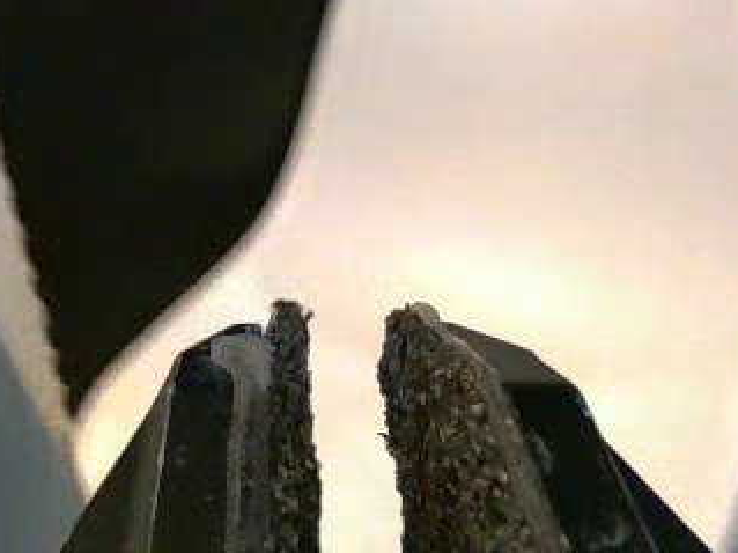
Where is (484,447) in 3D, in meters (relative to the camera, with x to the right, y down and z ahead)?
(0.009, 0.014, 0.077)

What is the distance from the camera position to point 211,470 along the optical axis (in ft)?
0.234

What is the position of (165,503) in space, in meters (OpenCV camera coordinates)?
(-0.015, 0.017, 0.068)

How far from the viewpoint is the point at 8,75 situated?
78.4cm

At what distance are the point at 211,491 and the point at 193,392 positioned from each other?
11 millimetres

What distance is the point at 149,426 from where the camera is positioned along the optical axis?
77 millimetres

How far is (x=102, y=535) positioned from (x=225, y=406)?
15mm

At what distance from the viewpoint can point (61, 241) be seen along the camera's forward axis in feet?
2.952

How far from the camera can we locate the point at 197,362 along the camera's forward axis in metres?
0.083

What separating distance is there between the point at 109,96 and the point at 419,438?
778mm

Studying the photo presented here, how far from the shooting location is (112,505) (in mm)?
71

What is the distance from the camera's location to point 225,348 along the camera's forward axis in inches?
3.34

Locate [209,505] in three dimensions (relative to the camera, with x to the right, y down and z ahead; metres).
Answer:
(-0.012, 0.017, 0.068)

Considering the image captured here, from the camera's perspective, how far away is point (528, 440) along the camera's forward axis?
7.6 centimetres

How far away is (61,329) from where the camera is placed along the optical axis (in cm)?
96.6
